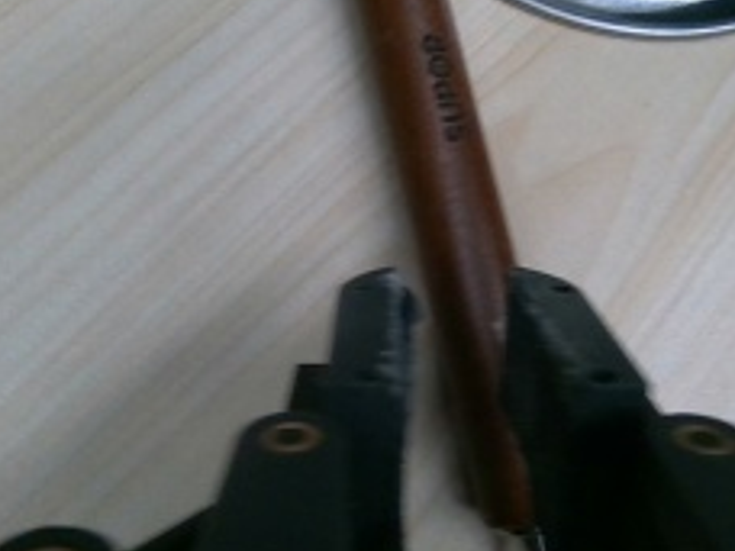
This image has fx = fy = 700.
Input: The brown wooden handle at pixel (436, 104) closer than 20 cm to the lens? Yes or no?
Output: Yes
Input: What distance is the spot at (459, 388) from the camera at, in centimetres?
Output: About 11.5 cm
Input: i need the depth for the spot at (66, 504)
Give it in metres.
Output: About 0.126 m
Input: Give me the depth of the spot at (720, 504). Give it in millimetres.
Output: About 60 mm
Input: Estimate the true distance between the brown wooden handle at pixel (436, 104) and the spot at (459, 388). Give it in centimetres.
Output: About 5.5 cm
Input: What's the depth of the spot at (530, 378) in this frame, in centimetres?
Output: About 8.7 cm
